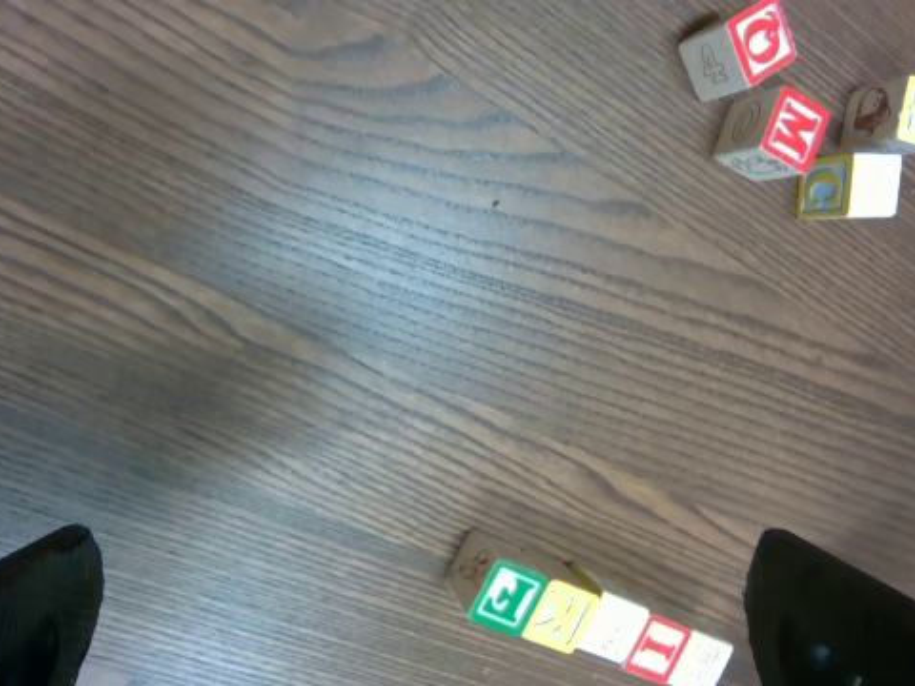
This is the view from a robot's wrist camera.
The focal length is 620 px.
Measured across, the pale block at (x=771, y=136) comes to 4.3 cm.
For the whitish block at (x=853, y=181), the width is 2.9 cm.
